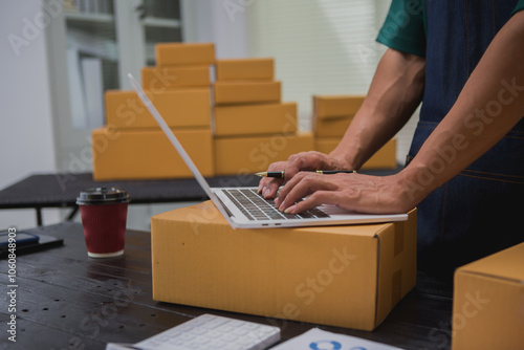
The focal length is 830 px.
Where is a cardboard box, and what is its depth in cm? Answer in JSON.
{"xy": [283, 268], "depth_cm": 96.5}
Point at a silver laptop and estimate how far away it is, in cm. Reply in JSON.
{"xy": [254, 202], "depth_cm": 108.4}
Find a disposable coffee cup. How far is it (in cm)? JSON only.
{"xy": [104, 220], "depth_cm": 121.8}
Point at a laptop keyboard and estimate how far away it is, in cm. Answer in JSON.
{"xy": [265, 206], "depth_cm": 105.8}
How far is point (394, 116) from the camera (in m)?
1.376
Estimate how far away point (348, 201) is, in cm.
100.9
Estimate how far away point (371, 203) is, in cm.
99.9
